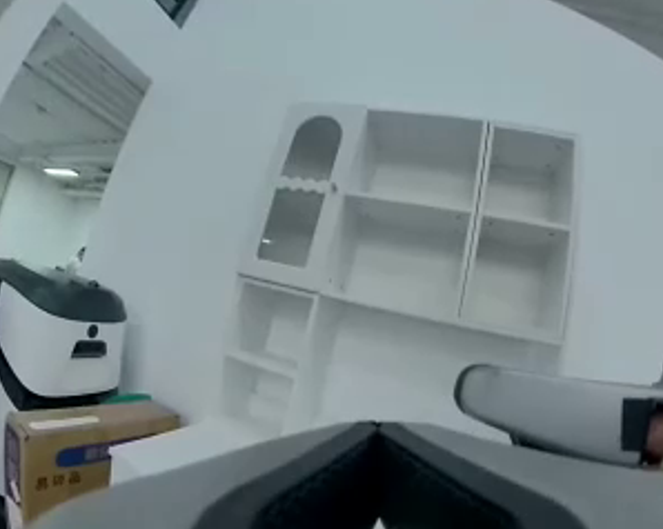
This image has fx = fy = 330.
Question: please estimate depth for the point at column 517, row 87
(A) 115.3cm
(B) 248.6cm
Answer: (A)

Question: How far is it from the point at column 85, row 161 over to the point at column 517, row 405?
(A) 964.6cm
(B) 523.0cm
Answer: (B)

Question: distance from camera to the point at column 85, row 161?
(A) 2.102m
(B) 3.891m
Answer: (B)

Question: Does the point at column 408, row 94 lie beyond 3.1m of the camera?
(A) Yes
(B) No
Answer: (B)

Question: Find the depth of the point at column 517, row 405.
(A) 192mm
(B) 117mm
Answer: (B)

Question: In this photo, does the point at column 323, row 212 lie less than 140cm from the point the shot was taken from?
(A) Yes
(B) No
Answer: (A)

